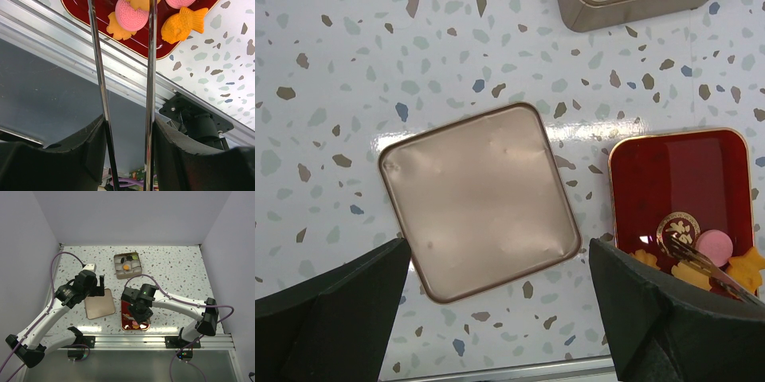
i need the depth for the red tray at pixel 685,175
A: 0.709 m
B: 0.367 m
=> B
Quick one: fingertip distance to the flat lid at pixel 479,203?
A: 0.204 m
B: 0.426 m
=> A
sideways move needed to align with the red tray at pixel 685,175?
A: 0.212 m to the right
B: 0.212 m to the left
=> A
